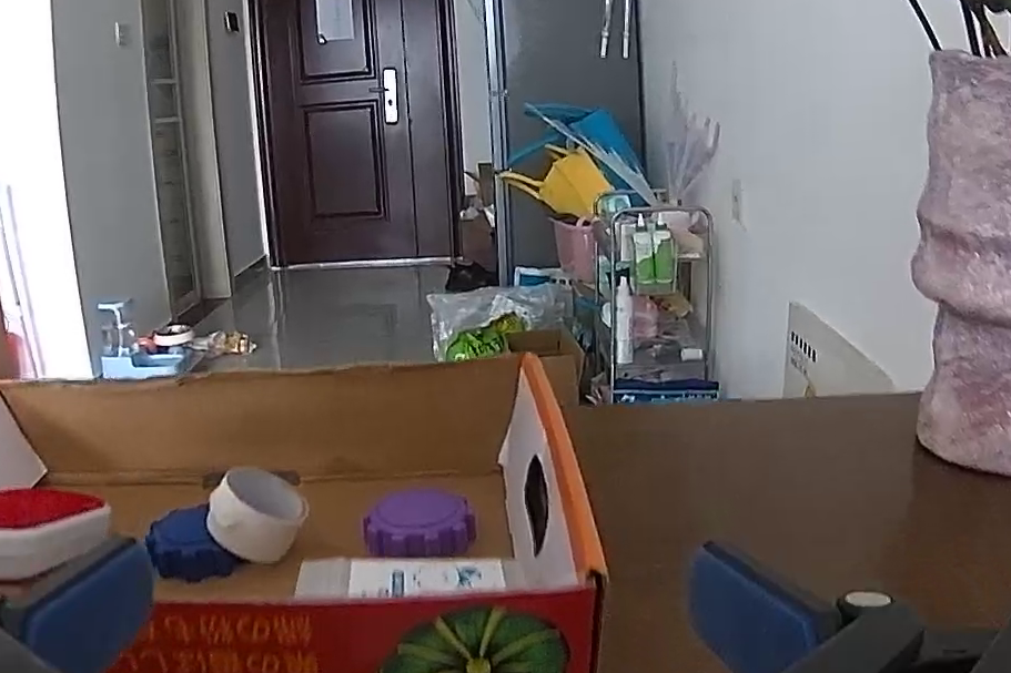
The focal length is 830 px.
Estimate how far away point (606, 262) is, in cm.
216.0
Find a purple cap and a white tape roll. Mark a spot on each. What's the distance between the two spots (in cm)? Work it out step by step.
Purple cap: at (411, 523), depth ≈ 38.2 cm
White tape roll: at (256, 513), depth ≈ 37.0 cm
Difference across the image ≈ 7.1 cm
Depth difference = 38.2 − 37.0 = 1.2 cm
Total distance = √(difference across the image² + depth difference²) = √(7.1² + 1.2²) = 7.2 cm
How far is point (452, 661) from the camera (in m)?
0.243
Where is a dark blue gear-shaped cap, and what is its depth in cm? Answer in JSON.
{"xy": [183, 549], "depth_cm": 37.1}
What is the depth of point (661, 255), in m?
1.833
